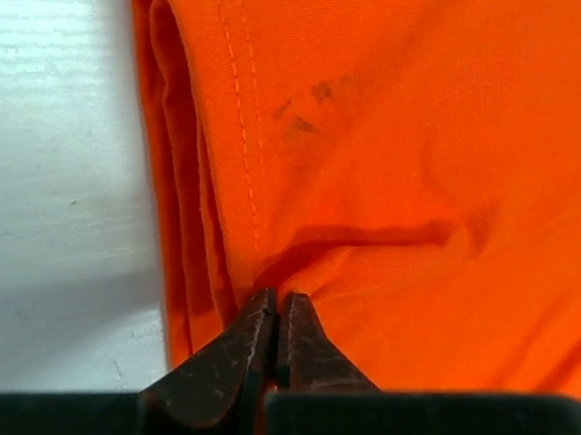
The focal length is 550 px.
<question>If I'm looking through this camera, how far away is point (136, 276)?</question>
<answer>148 mm</answer>
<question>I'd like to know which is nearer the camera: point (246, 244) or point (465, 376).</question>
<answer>Point (246, 244)</answer>
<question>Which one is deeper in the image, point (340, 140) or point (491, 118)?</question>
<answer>Point (491, 118)</answer>
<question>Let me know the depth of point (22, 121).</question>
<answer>123 mm</answer>
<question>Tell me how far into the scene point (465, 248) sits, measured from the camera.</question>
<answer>226 mm</answer>
